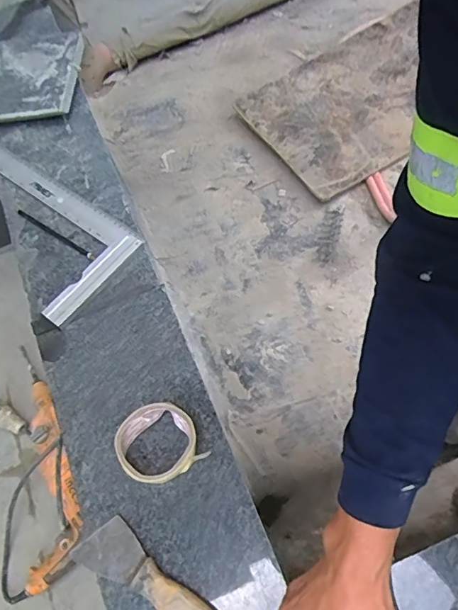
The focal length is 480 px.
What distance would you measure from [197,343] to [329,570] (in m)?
0.919

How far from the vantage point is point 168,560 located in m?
0.472

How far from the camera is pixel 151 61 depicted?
76.48 inches

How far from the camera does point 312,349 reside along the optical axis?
120.5 centimetres

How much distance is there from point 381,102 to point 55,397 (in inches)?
55.49

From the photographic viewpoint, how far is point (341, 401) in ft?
3.651

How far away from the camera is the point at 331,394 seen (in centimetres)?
112.5

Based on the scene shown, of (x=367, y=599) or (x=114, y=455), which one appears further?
(x=114, y=455)

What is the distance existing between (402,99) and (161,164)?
79.8 centimetres

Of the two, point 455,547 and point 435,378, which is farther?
point 455,547

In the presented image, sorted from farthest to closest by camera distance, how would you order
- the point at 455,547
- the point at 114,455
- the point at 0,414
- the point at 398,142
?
the point at 398,142 > the point at 0,414 > the point at 114,455 > the point at 455,547

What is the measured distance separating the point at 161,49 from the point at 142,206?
0.771 meters

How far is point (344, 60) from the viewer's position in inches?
66.26

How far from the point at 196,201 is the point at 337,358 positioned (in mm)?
692

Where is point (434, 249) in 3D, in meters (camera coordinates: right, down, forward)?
(0.140, -0.037, 0.325)

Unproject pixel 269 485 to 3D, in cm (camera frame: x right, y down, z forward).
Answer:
(9.1, 41.0, 104.7)

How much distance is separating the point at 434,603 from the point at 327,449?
64.6 cm

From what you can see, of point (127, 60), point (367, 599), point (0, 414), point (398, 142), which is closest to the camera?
point (367, 599)

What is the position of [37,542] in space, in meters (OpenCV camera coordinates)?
(-0.375, 0.467, 0.914)

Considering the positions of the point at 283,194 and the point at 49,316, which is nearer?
the point at 49,316

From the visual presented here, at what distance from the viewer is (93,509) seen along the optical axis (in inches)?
20.09

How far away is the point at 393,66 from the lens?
5.349 feet

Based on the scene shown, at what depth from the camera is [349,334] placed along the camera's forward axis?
1192 mm
